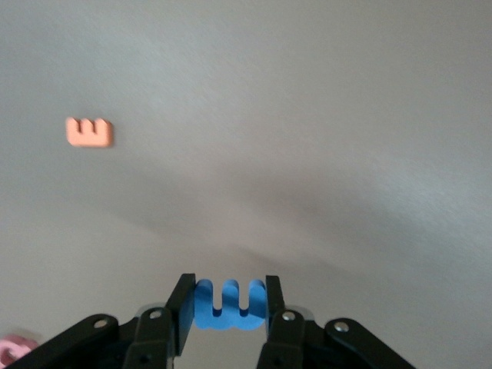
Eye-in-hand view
> Is the orange letter seen at x=89, y=133 supposed to come closer to the camera or go farther from the camera to get to the blue letter seen at x=229, y=305?
Closer
> Starting at the orange letter seen at x=89, y=133 in the picture, would you move down or up to reach the blue letter seen at x=229, y=305?
Down
> To bring the blue letter seen at x=229, y=305 to the orange letter seen at x=89, y=133, is the motion to the right or to the left in the image?
Left
> Is the orange letter seen at x=89, y=133 too wide for a parallel gripper with a 50 millimeters stroke? (yes/no)
No
